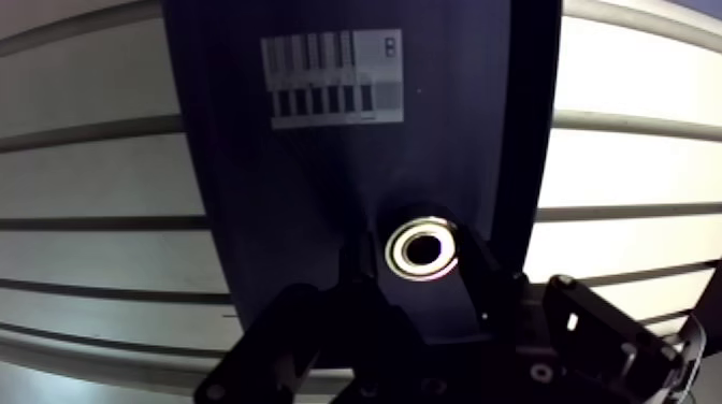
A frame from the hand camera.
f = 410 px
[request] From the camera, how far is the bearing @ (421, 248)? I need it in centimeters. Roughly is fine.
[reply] ~18 centimeters.
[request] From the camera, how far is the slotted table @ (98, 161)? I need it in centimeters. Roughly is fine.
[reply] ~17 centimeters.
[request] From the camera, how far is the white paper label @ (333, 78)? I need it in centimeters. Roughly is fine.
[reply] ~15 centimeters.
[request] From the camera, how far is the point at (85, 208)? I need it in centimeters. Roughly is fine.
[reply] ~18 centimeters.
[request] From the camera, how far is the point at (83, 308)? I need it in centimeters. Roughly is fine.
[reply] ~22 centimeters.
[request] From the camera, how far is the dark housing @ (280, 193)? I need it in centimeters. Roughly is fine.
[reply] ~17 centimeters.
